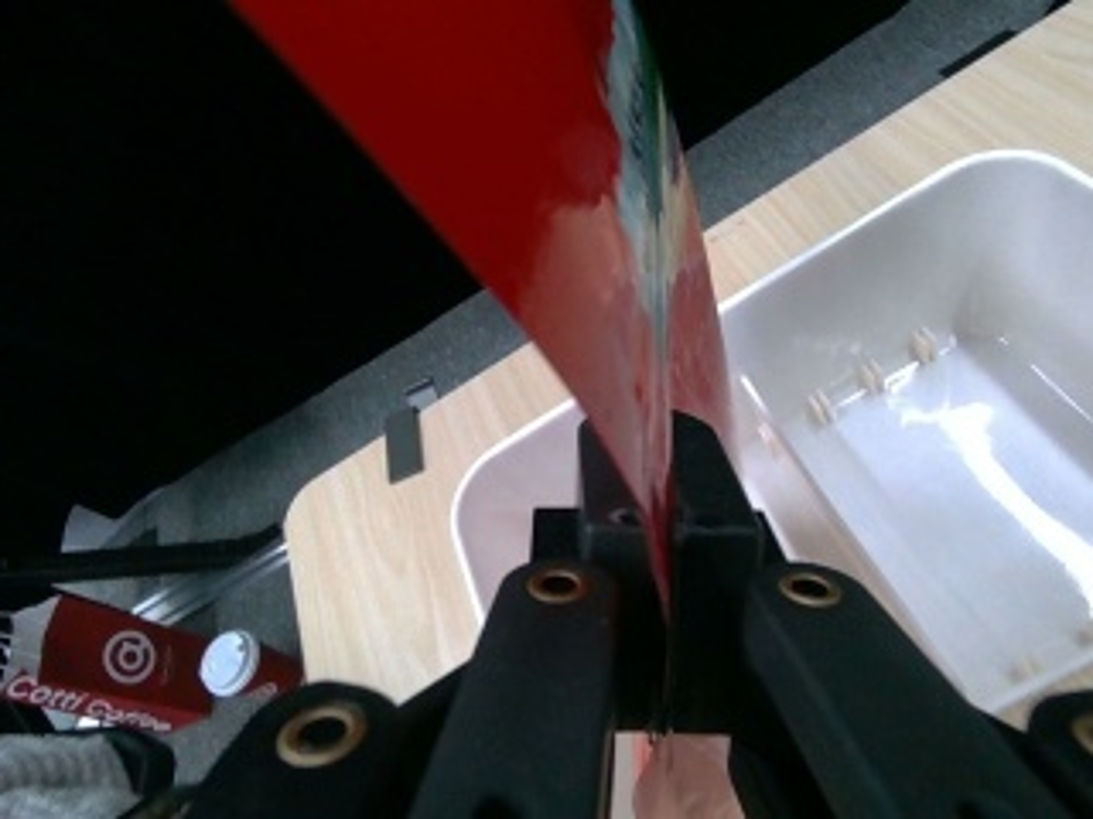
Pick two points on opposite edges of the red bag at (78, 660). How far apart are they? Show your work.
Real span ≈ 14.9 cm
Opposite edges: (68, 710), (91, 603)
Apparent span = √((91 − 68)² + (710 − 603)²) = 109 px
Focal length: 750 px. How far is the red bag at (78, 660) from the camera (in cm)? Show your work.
Distance = focal length × real span / apparent span = 750 × 14.9 / 109 = 102.5 cm
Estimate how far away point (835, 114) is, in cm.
123.8
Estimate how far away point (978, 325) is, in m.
0.310
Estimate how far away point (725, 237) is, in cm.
39.5
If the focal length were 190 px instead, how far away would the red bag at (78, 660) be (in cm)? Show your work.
Distance = focal length × real span / apparent span = 190 × 14.9 / 109 = 26.0 cm
